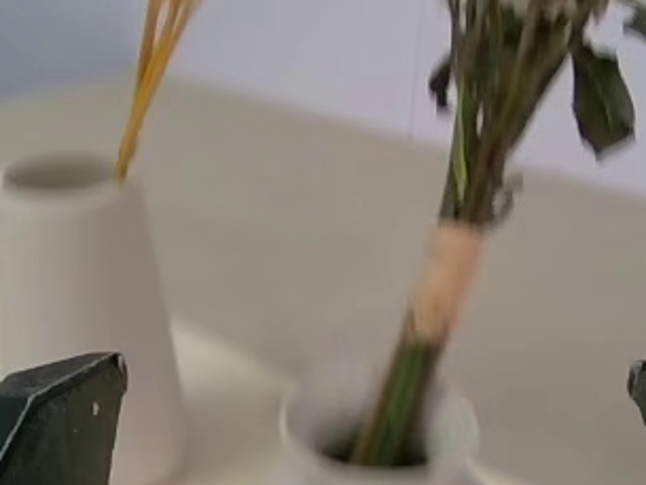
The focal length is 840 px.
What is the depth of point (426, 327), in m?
0.198
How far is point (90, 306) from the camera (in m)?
0.318
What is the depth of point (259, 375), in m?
0.459
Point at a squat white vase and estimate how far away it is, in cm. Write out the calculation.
Pixel: (79, 280)
Edges: (1, 344), (166, 313)
Apparent size = √((166 - 1)² + (344 - 313)²) = 168 px
Actual size ≈ 6.7 cm
Distance from the camera = focal length × actual size / apparent size = 840 × 6.7 / 168 = 33.5 cm
